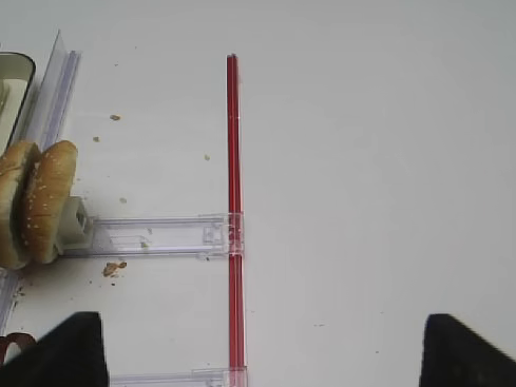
how far is the red strip at column 232, row 259 off the gripper centerline, left or right?
A: 2.3 centimetres to the right B: 2.3 centimetres to the left
B

How far from the camera would you say the red strip at column 232, row 259 is?
A: 58.1 centimetres B: 39.7 centimetres C: 27.2 centimetres
B

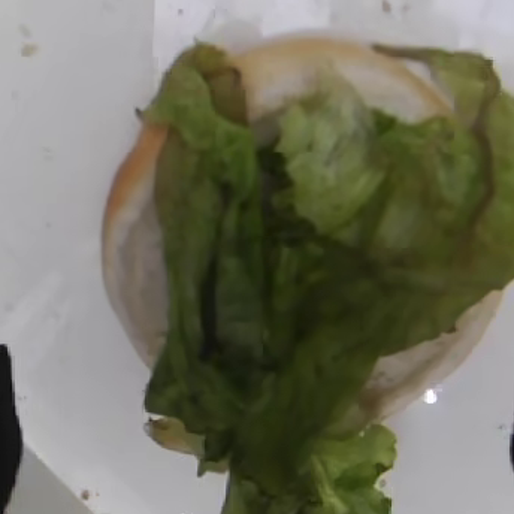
how far is the lettuce at column 336, row 299 off the gripper centerline, left or right?
1.4 centimetres to the right

How far from the camera would you say the lettuce at column 336, row 299 is?
A: 29.4 centimetres B: 14.1 centimetres
B

